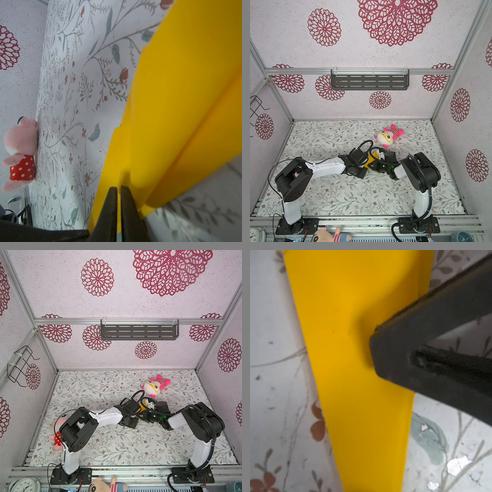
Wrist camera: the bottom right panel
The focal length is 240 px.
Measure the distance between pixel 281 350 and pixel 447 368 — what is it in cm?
6.1

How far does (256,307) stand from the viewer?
9.2cm

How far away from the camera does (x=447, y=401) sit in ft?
0.248

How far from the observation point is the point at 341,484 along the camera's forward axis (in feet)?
0.313

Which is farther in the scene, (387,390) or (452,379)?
(387,390)

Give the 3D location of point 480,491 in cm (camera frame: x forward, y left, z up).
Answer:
(10.2, -5.1, -5.2)

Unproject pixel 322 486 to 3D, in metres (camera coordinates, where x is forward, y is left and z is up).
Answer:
(0.094, 0.020, -0.044)

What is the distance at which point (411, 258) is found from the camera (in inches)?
3.75

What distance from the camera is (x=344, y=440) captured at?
93 mm

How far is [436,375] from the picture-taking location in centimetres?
7.4

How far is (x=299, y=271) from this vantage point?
92mm

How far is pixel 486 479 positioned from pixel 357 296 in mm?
94

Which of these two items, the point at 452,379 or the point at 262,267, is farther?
the point at 262,267

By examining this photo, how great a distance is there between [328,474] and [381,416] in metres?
0.031

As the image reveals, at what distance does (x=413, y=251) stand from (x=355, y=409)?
62 mm

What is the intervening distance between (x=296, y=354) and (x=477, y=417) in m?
0.068

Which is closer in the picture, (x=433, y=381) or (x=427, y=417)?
(x=433, y=381)

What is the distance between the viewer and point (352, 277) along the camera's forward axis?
93mm

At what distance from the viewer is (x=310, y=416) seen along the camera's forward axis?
0.094 metres

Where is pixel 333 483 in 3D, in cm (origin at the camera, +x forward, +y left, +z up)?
(9.5, 1.5, -4.3)

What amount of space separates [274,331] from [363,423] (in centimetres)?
4.6
